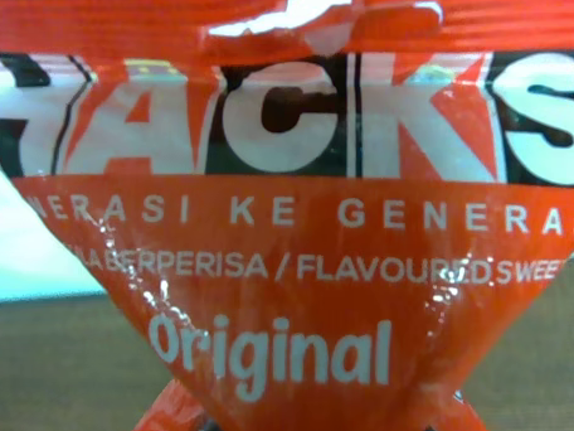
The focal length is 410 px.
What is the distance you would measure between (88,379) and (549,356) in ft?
1.027

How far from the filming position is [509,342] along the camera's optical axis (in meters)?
0.233

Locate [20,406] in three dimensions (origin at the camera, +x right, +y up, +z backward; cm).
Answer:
(-19.7, -14.2, -32.0)

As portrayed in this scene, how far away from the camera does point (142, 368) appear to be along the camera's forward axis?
30.5 centimetres

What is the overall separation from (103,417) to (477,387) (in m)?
0.247

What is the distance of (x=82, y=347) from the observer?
336 millimetres

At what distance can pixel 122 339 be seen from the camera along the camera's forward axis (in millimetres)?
327

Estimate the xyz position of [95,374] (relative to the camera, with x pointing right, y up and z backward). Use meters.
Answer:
(-0.142, -0.118, -0.316)

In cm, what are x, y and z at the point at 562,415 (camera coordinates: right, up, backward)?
(14.5, -10.5, -20.3)

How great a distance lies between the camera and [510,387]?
8.60 inches

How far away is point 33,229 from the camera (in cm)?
30.1

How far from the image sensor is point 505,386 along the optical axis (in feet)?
0.721

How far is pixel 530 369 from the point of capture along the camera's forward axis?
0.722 ft

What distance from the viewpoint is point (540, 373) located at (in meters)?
0.218
